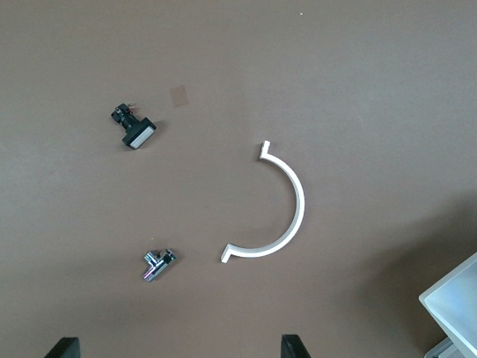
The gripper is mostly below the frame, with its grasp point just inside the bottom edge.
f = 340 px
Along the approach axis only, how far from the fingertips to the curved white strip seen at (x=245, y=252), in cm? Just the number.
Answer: 35.3
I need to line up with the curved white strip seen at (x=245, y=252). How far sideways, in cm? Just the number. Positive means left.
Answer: -7.3
